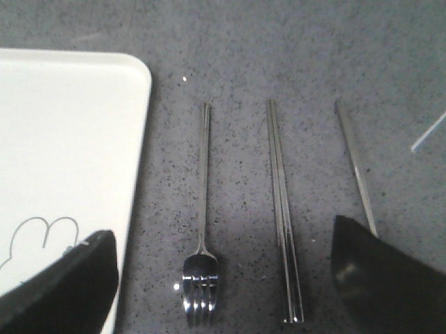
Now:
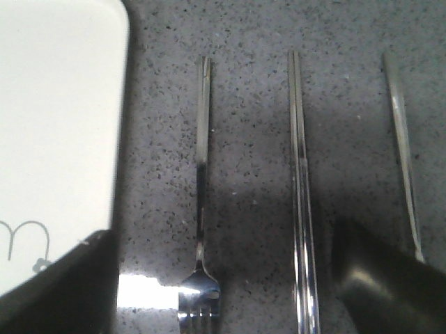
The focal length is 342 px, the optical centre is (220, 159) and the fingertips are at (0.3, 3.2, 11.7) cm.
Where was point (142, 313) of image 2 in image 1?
[151, 291]
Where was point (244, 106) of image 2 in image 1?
[235, 135]
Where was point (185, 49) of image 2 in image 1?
[191, 98]
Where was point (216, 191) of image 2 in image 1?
[214, 195]
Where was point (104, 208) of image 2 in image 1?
[125, 204]
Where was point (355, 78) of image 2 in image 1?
[316, 117]
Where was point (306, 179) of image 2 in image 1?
[283, 184]
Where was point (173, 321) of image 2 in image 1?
[178, 298]
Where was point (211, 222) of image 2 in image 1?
[210, 218]
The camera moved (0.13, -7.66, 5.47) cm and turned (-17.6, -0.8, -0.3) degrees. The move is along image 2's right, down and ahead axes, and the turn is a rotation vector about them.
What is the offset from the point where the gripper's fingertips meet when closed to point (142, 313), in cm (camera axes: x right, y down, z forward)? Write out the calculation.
Same point in image 1: (151, 291)
Lens distortion: small
Corrected for the turn = (151, 291) rotated by (17.6, 0.8, 0.3) degrees = (160, 179)
Shift in y = 179 - 313 = -134 px
Pixels from centre = 179 - 159 = 20 px
Depth = (focal length × move down - pixels from centre × move ahead) / shift = (342 × (-7.66) - 20 × 5.47) / (-134) = (-2619.72 - 109.4) / (-134) = -2729.12 / (-134) = 20.4 cm
Right of the camera = (x - centre x) × depth / focal length = (142 - 220) × 20.4 / 342 = -4.7 cm
Down from the camera = (y - centre y) × depth / focal length = (313 - 159) × 20.4 / 342 = 9.2 cm
Offset = (right, down, depth) - fingertips = (-4.7, 9.2, 20.4) - (0.3, 3.2, 11.7) = (-5.0, 6.0, 8.7) cm
Would the fingertips close on that exact spot? no
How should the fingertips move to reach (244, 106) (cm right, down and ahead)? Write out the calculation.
Same point in image 1: (235, 135)
Lens distortion: small
Corrected for the turn = (235, 135) rotated by (17.6, 0.8, 0.3) degrees = (242, 24)
Shift in y = 24 - 106 = -82 px
Pixels from centre = 24 - 159 = -135 px
Depth = (focal length × move down - pixels from centre × move ahead) / shift = (342 × (-7.66) - (-135) × 5.47) / (-82) = (-2619.72 - (-738.45)) / (-82) = -1881.27 / (-82) = 22.9 cm
Right of the camera = (x - centre x) × depth / focal length = (244 - 220) × 22.9 / 342 = 1.6 cm
Down from the camera = (y - centre y) × depth / focal length = (106 - 159) × 22.9 / 342 = -3.5 cm
Offset = (right, down, depth) - fingertips = (1.6, -3.5, 22.9) - (0.3, 3.2, 11.7) = (1.3, -6.7, 11.2) cm
Would the fingertips close on that exact spot? no
